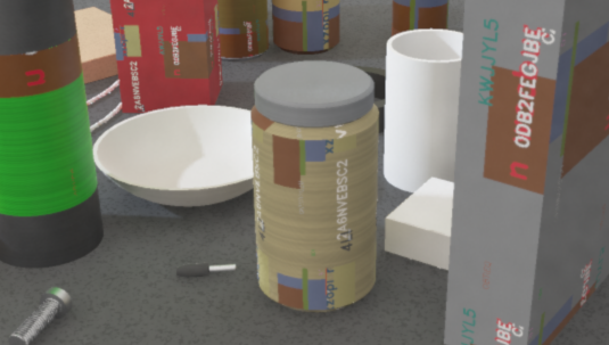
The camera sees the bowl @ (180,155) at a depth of 82.0cm.
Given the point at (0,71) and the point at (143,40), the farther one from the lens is the point at (143,40).
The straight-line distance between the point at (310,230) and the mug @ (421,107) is 18.0cm.
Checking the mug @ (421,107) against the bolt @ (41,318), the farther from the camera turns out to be the mug.
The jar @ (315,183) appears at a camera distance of 58.3cm.
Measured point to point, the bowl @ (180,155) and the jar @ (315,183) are 26.1cm apart.
